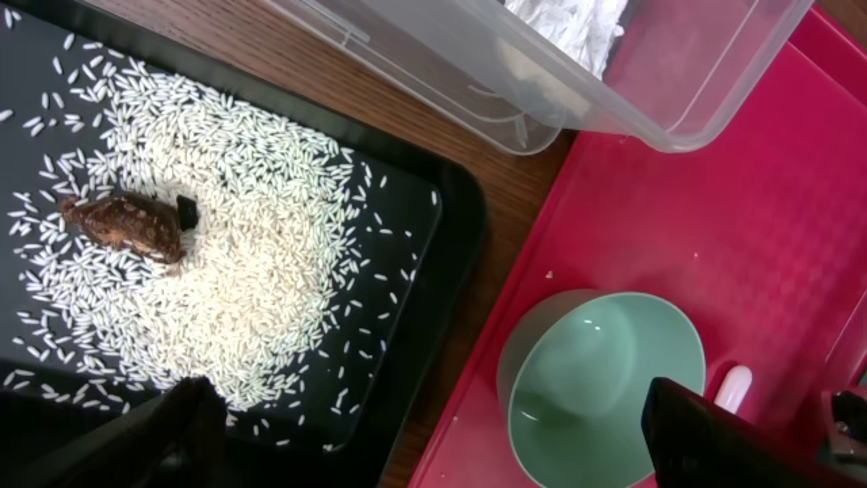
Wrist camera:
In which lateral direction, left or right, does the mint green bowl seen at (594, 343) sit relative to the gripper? Right.
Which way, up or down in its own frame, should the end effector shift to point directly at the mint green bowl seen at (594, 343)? Down.
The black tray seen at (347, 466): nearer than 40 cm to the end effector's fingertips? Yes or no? Yes.
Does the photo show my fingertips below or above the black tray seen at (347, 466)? Above.
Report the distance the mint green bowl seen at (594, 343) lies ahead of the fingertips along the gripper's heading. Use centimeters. 15.0 cm.
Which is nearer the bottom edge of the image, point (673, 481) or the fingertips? Point (673, 481).
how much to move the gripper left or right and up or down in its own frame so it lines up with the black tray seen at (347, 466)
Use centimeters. Left: 4.8 cm, down: 14.6 cm.
